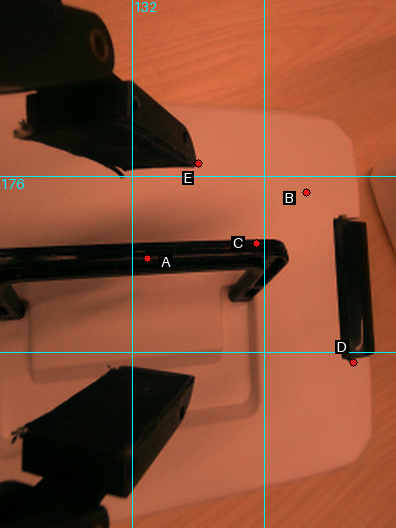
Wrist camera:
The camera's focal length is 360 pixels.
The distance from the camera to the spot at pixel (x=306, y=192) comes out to 17.3 cm.
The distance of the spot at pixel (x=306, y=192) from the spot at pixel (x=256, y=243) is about 6.6 cm.
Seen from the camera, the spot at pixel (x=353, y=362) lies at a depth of 18.1 cm.
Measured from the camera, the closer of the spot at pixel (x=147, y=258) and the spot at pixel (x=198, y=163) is the spot at pixel (x=147, y=258).
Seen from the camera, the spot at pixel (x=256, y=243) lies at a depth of 12.3 cm.
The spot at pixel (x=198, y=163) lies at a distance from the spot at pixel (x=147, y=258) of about 6.7 cm.
